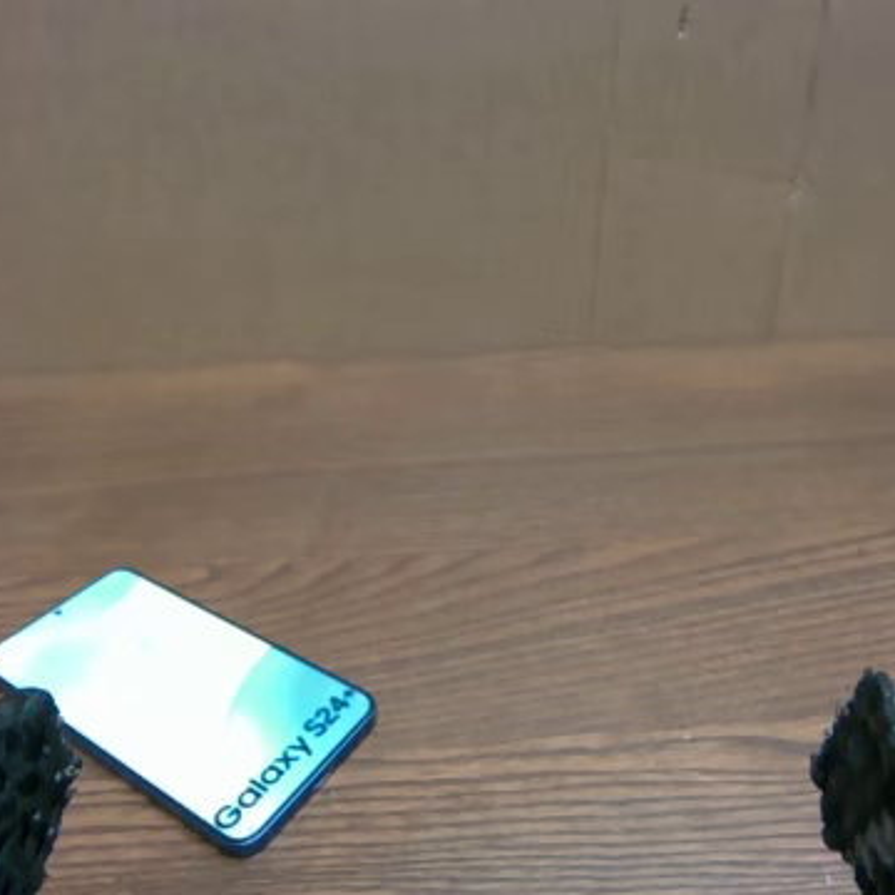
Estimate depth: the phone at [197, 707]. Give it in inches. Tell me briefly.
The phone at [197, 707] is at a depth of 12.0in.
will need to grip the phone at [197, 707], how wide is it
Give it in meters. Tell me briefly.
From the image, the width of the phone at [197, 707] is estimated at 0.071m.
